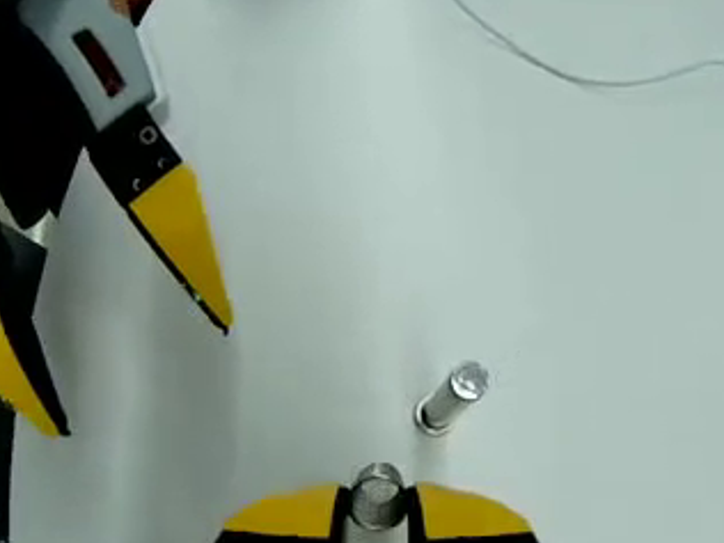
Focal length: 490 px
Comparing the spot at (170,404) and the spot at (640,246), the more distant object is the spot at (640,246).
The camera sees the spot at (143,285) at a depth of 206 mm.
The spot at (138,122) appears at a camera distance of 123 mm.
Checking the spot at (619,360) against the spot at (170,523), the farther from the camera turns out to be the spot at (619,360).
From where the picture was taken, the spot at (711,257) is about 224 mm away.
